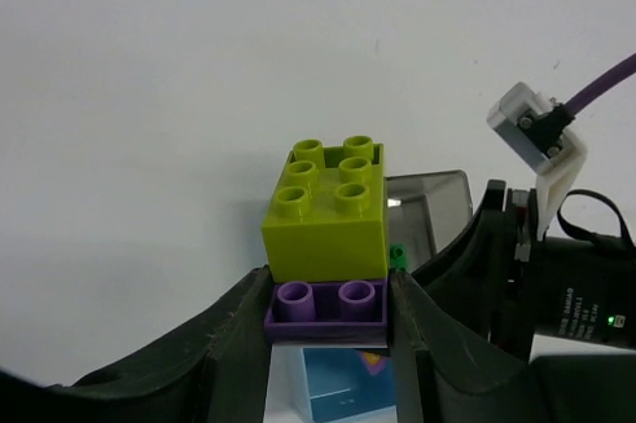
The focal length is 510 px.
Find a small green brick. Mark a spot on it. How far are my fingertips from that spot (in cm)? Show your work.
Where the fingertips would meet: at (330, 278), depth ≈ 14.9 cm
Small green brick: at (324, 227), depth ≈ 12.9 cm
Ahead = object depth - fingertip depth = 12.9 - 14.9 = -2.0 cm
Right of the fingertips ≈ -0.1 cm
Down from the fingertips ≈ -1.6 cm
Total distance = sqrt(ahead^2 + right^2 + down^2) = sqrt((-2.0)^2 + (-0.1)^2 + (-1.6)^2) = 2.6 cm
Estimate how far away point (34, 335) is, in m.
0.350
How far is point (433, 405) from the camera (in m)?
0.063
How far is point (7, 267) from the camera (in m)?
0.352
